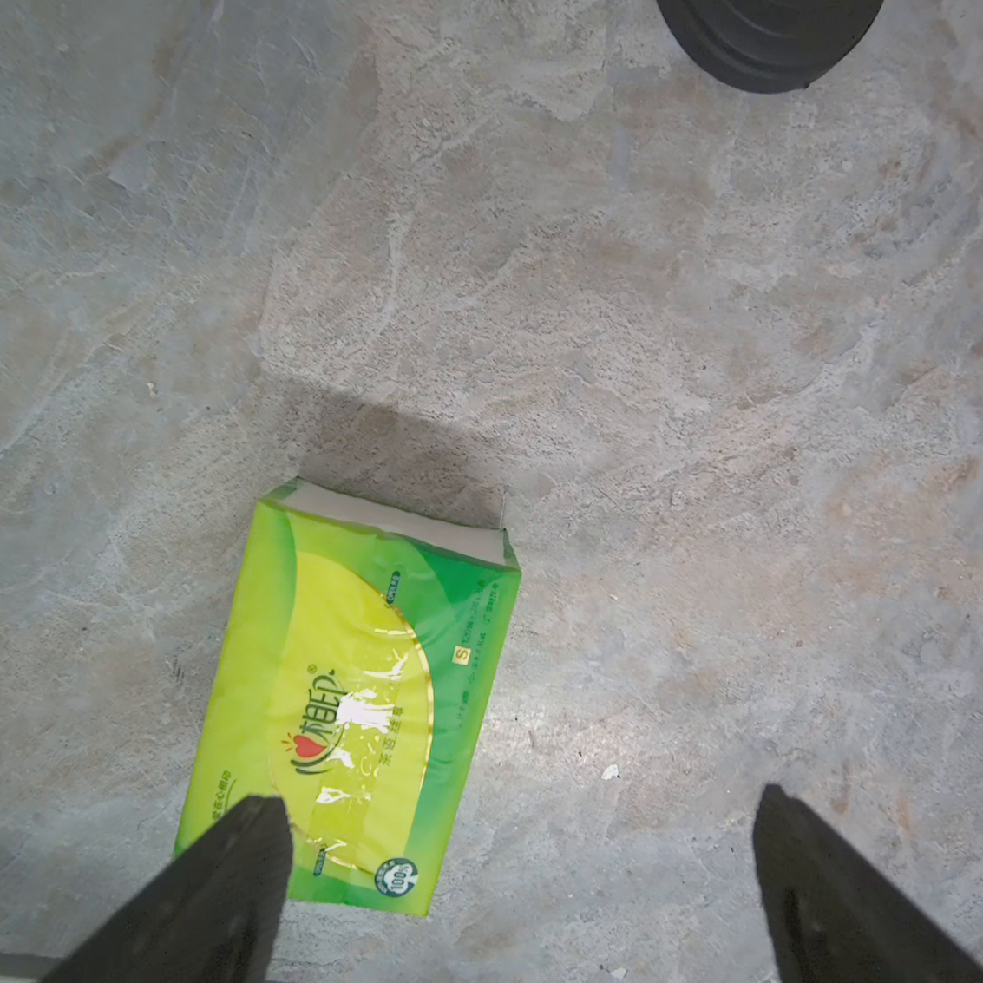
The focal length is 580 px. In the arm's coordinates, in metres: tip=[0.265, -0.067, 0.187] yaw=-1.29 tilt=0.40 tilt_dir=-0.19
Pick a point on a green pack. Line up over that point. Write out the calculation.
Green pack: pixel (371, 608)
Spot straight below the gripper: (467, 606)
Gap right in the picture: about -0.032 m
Gap up in the picture: about 0.001 m
Picture right, in the arm's axes = (cos(yaw), sin(yaw)) = (cos(-1.29), sin(-1.29)) = (0.277, -0.961)
Picture up, in the arm's axes = (-sin(yaw), cos(yaw)) = (0.961, 0.277)
Move = gap right * picture right + gap up * picture up = -0.032 * (0.277, -0.961) + 0.001 * (0.961, 0.277) = (-0.008, 0.031) m
Goal = tip + move = (0.265, -0.067) + (-0.008, 0.031) = (0.257, -0.036) m
Length of the move = sqrt((-0.008)^2 + 0.031^2) = 0.032 m
Lined up already (within 0.02 m)? 0.032 >= 0.02, so no
